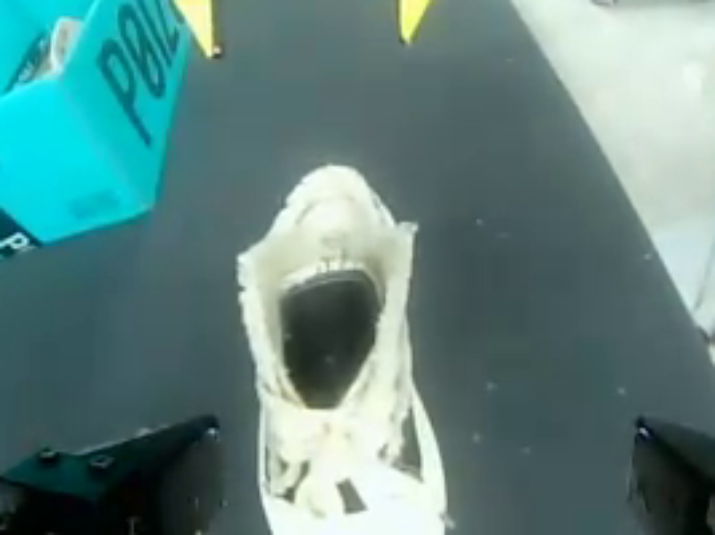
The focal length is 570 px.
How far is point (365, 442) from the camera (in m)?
0.24
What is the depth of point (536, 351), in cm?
33.4
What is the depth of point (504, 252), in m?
0.38
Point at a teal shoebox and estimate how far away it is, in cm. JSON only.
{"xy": [44, 102], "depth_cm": 32.2}
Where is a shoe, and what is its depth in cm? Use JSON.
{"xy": [333, 410], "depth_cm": 23.8}
